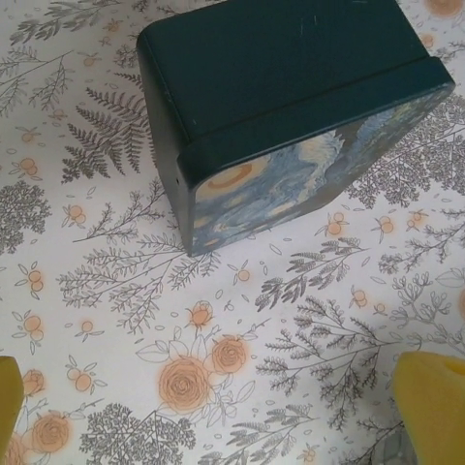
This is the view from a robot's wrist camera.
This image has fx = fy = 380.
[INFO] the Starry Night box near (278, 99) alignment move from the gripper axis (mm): right by 30, up by 54
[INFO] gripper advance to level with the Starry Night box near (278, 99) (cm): 9.5
